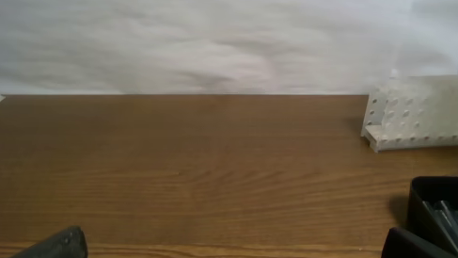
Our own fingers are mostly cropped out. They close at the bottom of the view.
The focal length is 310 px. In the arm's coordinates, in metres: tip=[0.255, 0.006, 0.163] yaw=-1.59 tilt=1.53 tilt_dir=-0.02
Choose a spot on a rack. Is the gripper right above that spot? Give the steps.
Rack: pixel (434, 113)
Going straight down, the gripper lands: below the picture
Gap right in the picture ~ 0.262 m
Gap up in the picture ~ 0.335 m
Picture right, in the arm's axes = (cos(yaw), sin(yaw)) = (cos(-1.59), sin(-1.59)) = (-0.019, -1.000)
Picture up, in the arm's axes = (-sin(yaw), cos(yaw)) = (1.000, -0.019)
Move = gap right * picture right + gap up * picture up = 0.262 * (-0.019, -1.000) + 0.335 * (1.000, -0.019) = (0.330, -0.268) m
New position = tip + move = (0.255, 0.006) + (0.330, -0.268) = (0.585, -0.262) m
Length of the move = sqrt(0.330**2 + (-0.268)**2) = 0.425 m
Lined up (within 0.02 m)? 0.425 >= 0.02, so no
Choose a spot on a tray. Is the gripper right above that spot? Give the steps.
Tray: pixel (427, 194)
Going straight down, the gripper lands: below the picture
Gap right in the picture ~ 0.200 m
Gap up in the picture ~ 0.205 m
Picture right, in the arm's axes = (cos(yaw), sin(yaw)) = (cos(-1.59), sin(-1.59)) = (-0.019, -1.000)
Picture up, in the arm's axes = (-sin(yaw), cos(yaw)) = (1.000, -0.019)
Move = gap right * picture right + gap up * picture up = 0.200 * (-0.019, -1.000) + 0.205 * (1.000, -0.019) = (0.201, -0.204) m
New position = tip + move = (0.255, 0.006) + (0.201, -0.204) = (0.456, -0.198) m
Length of the move = sqrt(0.201**2 + (-0.204)**2) = 0.286 m
Lined up (within 0.02 m)? 0.286 >= 0.02, so no
